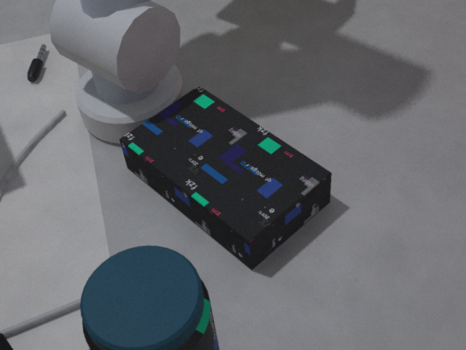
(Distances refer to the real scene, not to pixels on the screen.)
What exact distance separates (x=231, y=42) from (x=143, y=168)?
222 millimetres

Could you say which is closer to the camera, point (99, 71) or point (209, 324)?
point (209, 324)

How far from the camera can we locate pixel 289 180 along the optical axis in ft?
1.832

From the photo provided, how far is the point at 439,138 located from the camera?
0.632m

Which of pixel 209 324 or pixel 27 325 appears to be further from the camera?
pixel 27 325

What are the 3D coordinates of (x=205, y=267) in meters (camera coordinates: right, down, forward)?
(-0.023, 0.077, 0.556)

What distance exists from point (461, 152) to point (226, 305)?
0.265 metres

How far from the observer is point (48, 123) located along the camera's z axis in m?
0.678

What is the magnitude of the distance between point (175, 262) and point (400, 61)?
1.343ft

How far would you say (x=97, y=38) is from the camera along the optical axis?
1.906 ft

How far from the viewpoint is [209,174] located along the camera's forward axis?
0.569 meters

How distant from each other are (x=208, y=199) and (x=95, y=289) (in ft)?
0.565

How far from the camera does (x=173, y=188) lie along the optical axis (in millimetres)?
576

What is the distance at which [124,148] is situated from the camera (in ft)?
2.001

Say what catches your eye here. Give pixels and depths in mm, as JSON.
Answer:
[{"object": "plug", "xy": [36, 65], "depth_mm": 733}]

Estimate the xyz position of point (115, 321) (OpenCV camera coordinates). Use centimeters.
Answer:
(-6.7, 8.3, 38.2)

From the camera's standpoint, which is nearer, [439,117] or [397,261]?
[397,261]

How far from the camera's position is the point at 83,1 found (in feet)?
1.915
